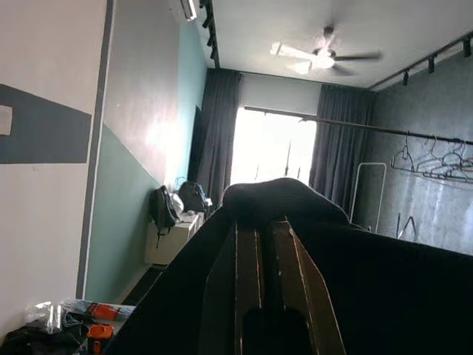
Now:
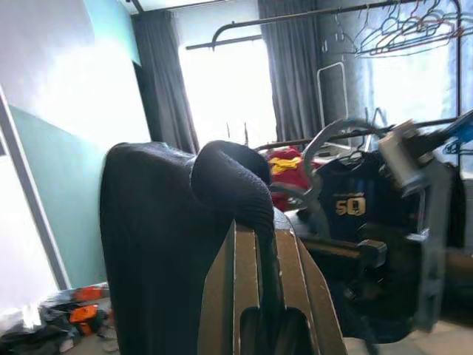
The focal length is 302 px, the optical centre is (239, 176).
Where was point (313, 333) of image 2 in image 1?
on the gripper
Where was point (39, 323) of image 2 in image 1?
[58, 326]
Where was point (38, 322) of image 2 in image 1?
[57, 325]
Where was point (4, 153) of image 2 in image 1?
[85, 161]
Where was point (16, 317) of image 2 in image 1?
[39, 313]
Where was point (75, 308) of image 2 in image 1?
[92, 322]
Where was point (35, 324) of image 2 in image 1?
[54, 325]
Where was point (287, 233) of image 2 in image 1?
on the gripper
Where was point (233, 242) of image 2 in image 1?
on the gripper
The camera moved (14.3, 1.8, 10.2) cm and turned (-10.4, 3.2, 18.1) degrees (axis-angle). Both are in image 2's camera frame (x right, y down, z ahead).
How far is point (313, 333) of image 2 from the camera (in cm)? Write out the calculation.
Same point in image 1: it moves with the camera, so can't triangulate
Depth ≈ 6.4 cm
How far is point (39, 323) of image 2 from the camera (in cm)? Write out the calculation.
Same point in image 1: (58, 326)
Lens distortion: small
With the camera's turn undone = (58, 326) rotated by (10.4, -3.2, -18.1) degrees = (96, 314)
Parallax in x = 96 - 39 = 57 px
Pixels from centre = 96 - 239 = -143 px
Depth = (focal length · move right - pixels from centre · move ahead) / parallax = (302 · 14.3 - (-143) · 10.2) / 57 = (4318.6 - (-1458.6)) / 57 = 5777.2 / 57 = 101.4 cm
